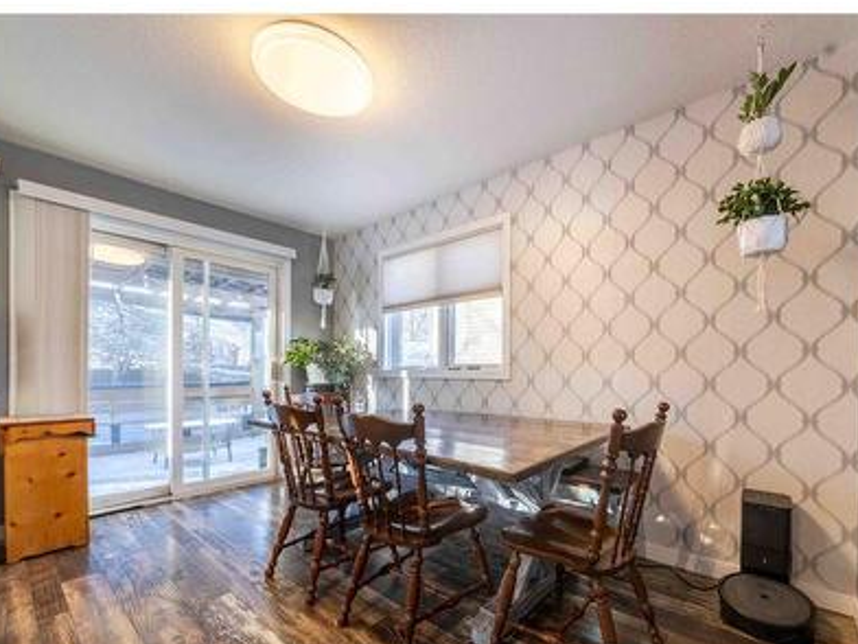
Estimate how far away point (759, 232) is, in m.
1.486
